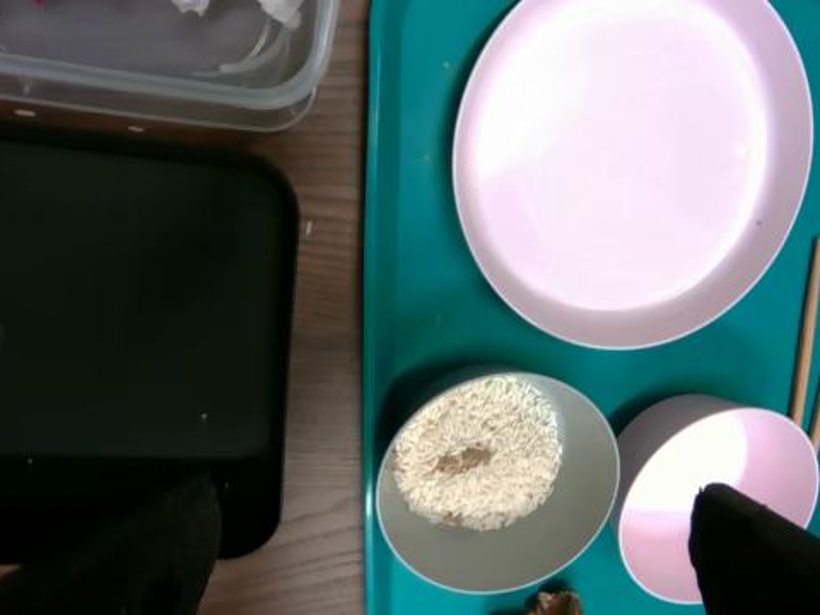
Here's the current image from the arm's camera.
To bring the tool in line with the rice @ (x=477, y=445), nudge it right.
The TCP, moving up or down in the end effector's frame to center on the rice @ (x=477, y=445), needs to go 4.7 inches down.
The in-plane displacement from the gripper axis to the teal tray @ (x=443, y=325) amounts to 0.3 inches to the left and 2.4 inches down.
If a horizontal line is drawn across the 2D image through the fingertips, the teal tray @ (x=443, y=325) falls above it.
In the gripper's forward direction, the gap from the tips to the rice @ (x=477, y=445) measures 6.2 inches.
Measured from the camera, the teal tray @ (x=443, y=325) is 11.3 inches away.
